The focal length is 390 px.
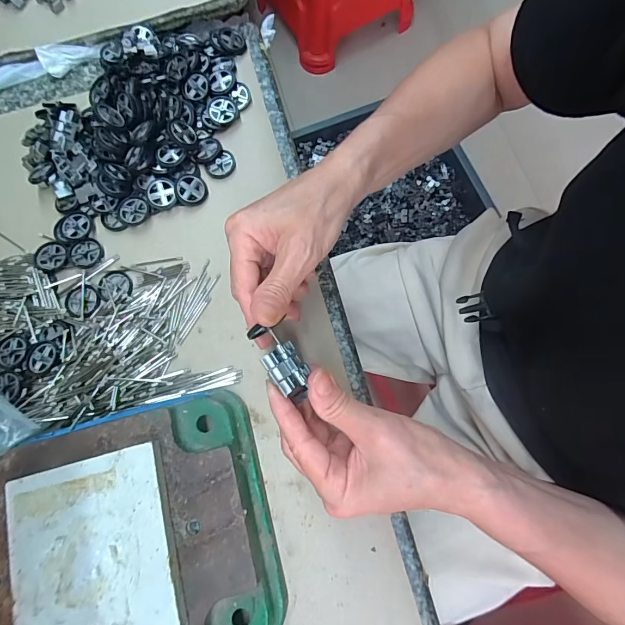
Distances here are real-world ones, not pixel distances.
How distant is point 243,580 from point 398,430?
0.130 metres

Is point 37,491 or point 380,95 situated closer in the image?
point 37,491

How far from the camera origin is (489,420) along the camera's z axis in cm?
38.0

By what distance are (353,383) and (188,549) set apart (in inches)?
6.01

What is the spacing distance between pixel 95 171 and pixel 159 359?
0.576 feet

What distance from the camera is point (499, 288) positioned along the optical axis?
358mm

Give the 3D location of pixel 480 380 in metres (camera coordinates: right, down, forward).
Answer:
(0.164, 0.066, 0.380)

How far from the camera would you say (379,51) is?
49.85 inches

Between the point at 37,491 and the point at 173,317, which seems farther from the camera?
the point at 173,317

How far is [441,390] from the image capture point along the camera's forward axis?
0.465m

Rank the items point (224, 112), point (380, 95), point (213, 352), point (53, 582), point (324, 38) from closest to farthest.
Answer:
1. point (53, 582)
2. point (213, 352)
3. point (224, 112)
4. point (324, 38)
5. point (380, 95)

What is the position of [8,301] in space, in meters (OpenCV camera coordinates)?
(-0.249, -0.009, 0.320)

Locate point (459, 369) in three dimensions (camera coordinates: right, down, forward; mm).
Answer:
(152, 59, 406)

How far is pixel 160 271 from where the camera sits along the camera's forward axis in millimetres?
329

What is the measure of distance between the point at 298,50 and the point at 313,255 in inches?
47.76

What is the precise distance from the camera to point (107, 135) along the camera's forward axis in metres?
0.336

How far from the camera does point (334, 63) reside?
121.9 centimetres

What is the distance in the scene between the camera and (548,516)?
9.17 inches

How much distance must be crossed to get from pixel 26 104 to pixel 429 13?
1.311m

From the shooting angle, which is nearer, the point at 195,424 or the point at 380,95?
the point at 195,424

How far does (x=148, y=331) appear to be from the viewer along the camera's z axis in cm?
30.8

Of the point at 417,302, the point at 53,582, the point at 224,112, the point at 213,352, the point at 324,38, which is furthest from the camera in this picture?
the point at 324,38

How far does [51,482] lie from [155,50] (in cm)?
36.7
